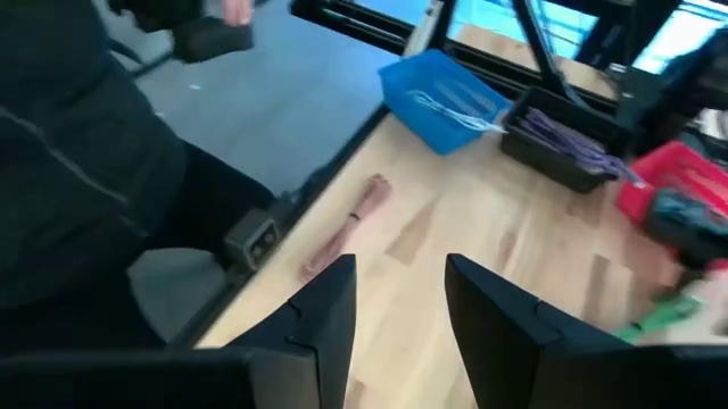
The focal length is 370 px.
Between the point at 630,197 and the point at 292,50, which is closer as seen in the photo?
the point at 630,197

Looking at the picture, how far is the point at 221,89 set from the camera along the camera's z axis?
1831mm

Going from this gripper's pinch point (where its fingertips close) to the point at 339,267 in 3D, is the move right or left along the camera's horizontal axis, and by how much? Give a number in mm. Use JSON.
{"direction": "left", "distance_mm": 19}

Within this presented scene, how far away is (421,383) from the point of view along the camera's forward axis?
0.337 m

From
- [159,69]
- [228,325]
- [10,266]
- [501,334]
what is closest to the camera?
[501,334]

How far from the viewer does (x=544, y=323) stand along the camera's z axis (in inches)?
2.54

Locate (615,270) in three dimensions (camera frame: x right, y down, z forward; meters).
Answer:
(0.283, 0.077, 0.423)

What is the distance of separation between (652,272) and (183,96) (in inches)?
76.35

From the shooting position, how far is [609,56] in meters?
0.788

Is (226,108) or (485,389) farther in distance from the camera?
(226,108)

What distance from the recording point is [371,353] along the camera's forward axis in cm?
34.8

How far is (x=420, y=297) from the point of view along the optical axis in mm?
385

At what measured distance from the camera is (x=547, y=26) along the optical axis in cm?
52.7

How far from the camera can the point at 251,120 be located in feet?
5.627

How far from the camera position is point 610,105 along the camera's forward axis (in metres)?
0.583

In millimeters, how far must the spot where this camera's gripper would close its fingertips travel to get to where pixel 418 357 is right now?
275

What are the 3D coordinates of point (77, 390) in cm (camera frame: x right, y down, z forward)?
(-2.8, 1.8, 3.5)

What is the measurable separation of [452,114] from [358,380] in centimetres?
33.5

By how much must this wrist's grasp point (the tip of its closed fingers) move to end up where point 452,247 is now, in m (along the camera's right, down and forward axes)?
(0.082, 0.030, 0.314)

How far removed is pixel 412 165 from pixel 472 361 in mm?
419

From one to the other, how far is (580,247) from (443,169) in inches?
7.51

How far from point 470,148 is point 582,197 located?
0.160m

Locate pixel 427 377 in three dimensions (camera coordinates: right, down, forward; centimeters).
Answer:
(5.2, 16.1, 34.0)

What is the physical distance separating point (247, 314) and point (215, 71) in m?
1.881

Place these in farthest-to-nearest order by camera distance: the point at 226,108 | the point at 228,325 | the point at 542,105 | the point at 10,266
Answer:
the point at 226,108
the point at 542,105
the point at 10,266
the point at 228,325

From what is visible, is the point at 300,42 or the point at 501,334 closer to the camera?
the point at 501,334

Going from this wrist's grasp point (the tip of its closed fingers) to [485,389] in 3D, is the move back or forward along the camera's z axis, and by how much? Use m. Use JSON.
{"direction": "back", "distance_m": 0.031}
